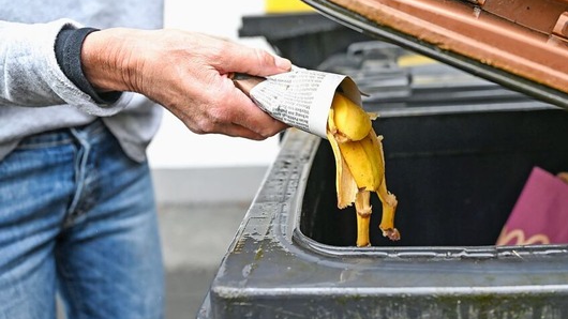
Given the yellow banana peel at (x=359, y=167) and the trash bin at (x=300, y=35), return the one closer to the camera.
the yellow banana peel
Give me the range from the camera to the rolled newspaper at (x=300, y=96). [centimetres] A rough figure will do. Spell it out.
ninety-five centimetres
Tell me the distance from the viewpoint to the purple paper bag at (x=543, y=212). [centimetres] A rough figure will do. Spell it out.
one hundred twenty-four centimetres
